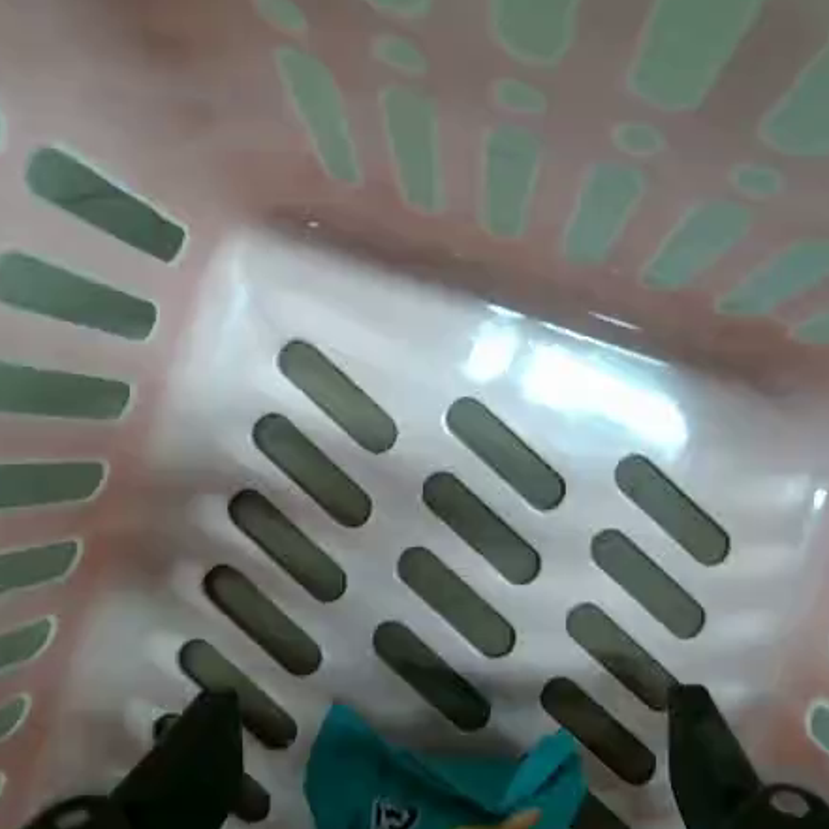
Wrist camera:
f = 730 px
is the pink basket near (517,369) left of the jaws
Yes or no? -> no
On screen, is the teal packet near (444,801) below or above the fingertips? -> In the photo, the teal packet near (444,801) is below the fingertips.
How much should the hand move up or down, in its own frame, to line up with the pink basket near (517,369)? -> Move 6.8 cm up.
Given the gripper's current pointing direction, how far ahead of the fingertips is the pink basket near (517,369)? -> Still 2.2 cm.
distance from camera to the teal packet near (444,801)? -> Its depth is about 13.6 cm.
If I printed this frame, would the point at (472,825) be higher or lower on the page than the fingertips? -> In the frame, the point at (472,825) appears lower than the fingertips.
